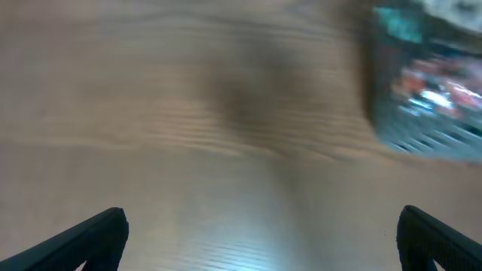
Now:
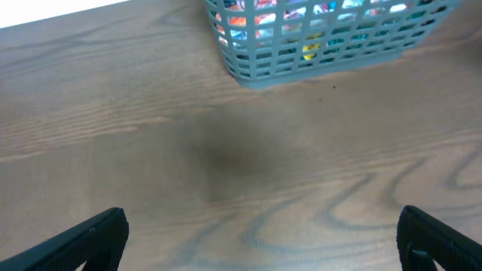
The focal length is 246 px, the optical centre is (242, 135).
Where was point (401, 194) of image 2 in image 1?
out of view
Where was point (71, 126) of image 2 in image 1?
[168, 126]
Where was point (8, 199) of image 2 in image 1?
[98, 192]
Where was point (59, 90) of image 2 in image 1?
[160, 73]
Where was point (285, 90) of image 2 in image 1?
[434, 166]
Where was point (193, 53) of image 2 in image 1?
[326, 70]
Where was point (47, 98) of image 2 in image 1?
[145, 79]
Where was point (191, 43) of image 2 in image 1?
[326, 55]
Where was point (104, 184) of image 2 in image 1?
[194, 213]
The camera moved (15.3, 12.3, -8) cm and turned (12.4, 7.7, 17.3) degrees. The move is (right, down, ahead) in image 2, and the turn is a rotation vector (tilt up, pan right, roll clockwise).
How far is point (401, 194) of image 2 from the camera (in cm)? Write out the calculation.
Same point in image 1: out of view, so can't triangulate
Depth ≈ 35.1 cm
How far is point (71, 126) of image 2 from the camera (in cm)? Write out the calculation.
Same point in image 1: (168, 126)
Lens distortion: small
Corrected for the turn = (168, 126) rotated by (-12.4, -7.7, -17.3) degrees = (137, 210)
Shift in y = 210 - 126 = 84 px
Pixels from centre = 210 - 135 = 75 px
Depth = (focal length × move down - pixels from centre × move ahead) / shift = (246 × 12.3 - 75 × (-8)) / 84 = (3025.8 - (-600)) / 84 = 3625.8 / 84 = 43.2 cm
